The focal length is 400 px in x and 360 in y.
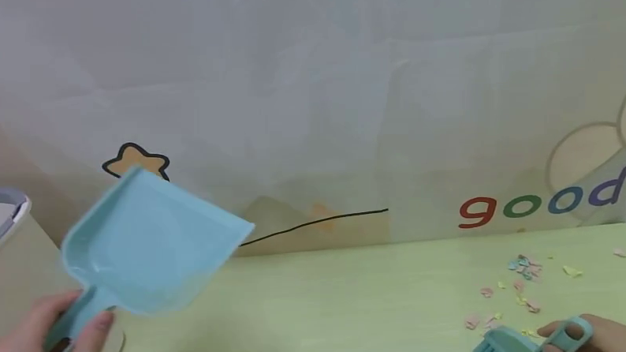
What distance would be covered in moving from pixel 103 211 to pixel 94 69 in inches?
8.32

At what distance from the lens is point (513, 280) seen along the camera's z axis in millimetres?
582

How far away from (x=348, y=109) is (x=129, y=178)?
0.885 ft

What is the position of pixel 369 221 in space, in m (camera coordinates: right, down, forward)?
(0.090, 0.081, 0.636)

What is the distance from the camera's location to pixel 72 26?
1.577 ft

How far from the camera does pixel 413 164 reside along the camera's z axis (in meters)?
0.573

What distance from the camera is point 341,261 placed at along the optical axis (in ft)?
2.119

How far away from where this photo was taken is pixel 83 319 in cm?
33.1

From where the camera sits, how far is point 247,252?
2.155 ft

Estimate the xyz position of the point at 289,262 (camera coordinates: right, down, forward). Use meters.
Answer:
(-0.039, 0.159, 0.654)

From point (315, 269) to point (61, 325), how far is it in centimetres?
38.0

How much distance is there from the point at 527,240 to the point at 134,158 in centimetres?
61.3

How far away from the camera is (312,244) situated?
0.657 m

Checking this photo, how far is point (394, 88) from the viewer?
1.673 ft

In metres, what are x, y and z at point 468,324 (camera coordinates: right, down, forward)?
(0.216, 0.227, 0.531)

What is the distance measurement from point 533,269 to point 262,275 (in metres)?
0.423

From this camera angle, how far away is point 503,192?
23.71 inches

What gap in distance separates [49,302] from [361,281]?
0.418 meters
